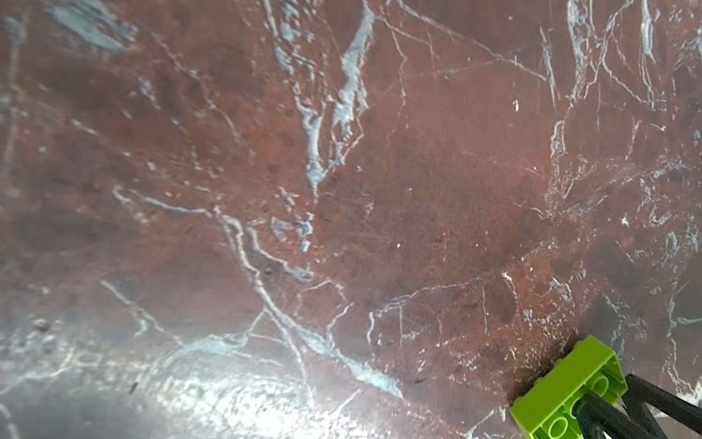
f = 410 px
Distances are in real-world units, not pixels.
Input: Next, the distance between the spot at pixel x=550, y=381 and the spot at pixel x=664, y=290.
Output: 10.4 centimeters
Input: Is it the spot at pixel x=664, y=290 or the spot at pixel x=189, y=291 that's farther from the camera?
Output: the spot at pixel x=664, y=290
Input: What's the camera's distance to the spot at pixel x=556, y=38?
Output: 17.8 centimeters
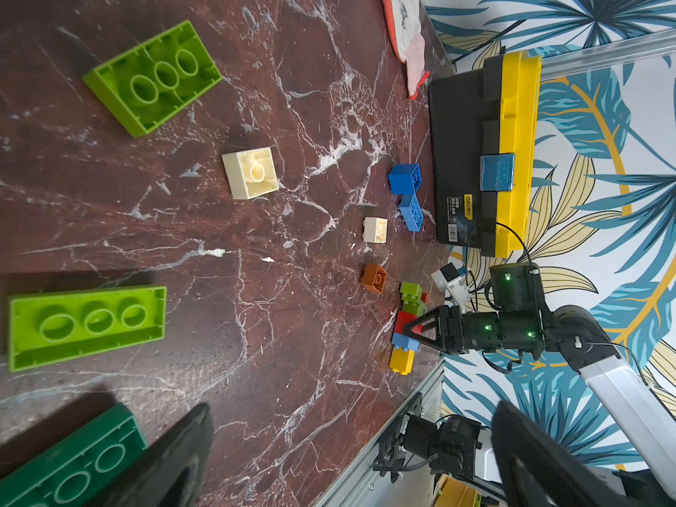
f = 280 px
Input: Next, the distance between the spot at pixel x=47, y=160 and the spot at pixel x=168, y=250.
Output: 7.1 centimeters
Input: Is it the spot at pixel x=168, y=250 or the spot at pixel x=103, y=324 that's farther from the camera?
Output: the spot at pixel x=168, y=250
Input: What's the camera's distance to the spot at pixel x=489, y=105?
Output: 48.4 centimeters
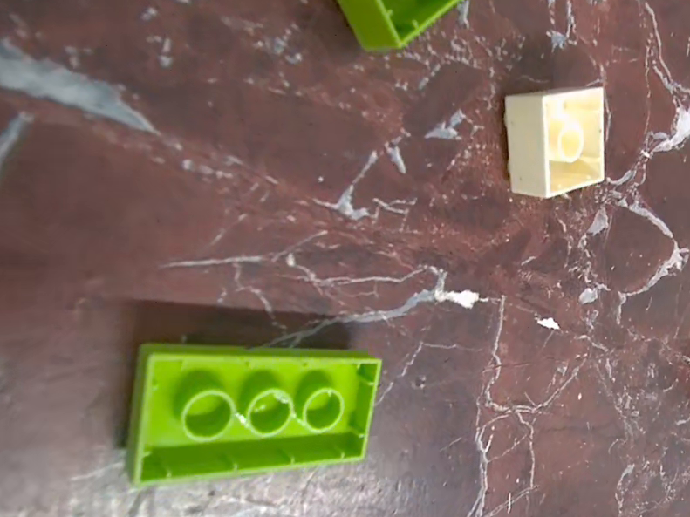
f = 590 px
Input: Next, the distance between the spot at pixel x=88, y=496 and the spot at pixel x=530, y=359.
Output: 15.9 centimeters
Input: Is it the spot at pixel x=467, y=238 or the spot at pixel x=255, y=18 that's farther from the camera?
Output: the spot at pixel x=467, y=238
Input: What's the camera's distance to the spot at pixel x=530, y=359?
Output: 24.1 centimeters
